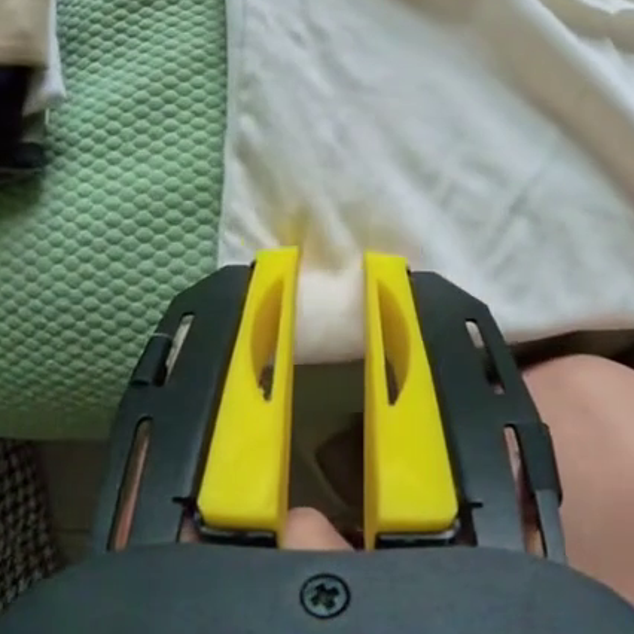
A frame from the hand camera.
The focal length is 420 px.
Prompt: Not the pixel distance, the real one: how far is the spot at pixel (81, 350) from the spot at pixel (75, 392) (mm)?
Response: 24

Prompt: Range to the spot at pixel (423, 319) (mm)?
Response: 99

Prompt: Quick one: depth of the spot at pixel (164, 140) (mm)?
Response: 165

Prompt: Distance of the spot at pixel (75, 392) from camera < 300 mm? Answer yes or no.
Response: yes

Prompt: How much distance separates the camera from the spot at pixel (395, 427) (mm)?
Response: 78

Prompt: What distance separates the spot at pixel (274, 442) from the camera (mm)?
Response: 76

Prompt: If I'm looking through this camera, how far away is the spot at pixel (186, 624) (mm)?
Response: 47

